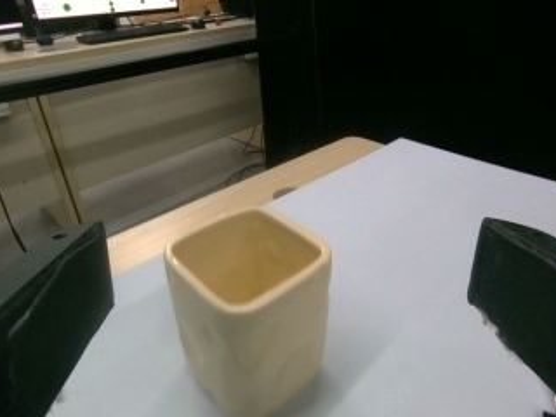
[request] What depth does the camera see the cup at [249, 317] at in metres?
[reply] 0.187 meters
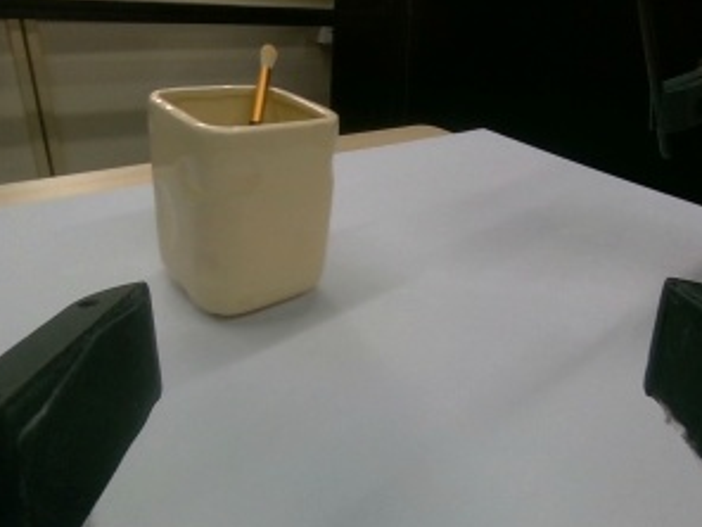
[request] What depth does the camera see the brush at [262, 81] at in metres?
[reply] 0.304 meters
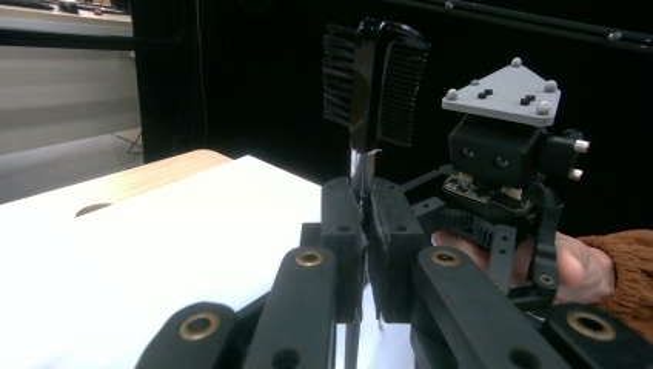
[request] What depth does the camera see the brush at [375, 85] at in metres?
[reply] 0.086 meters
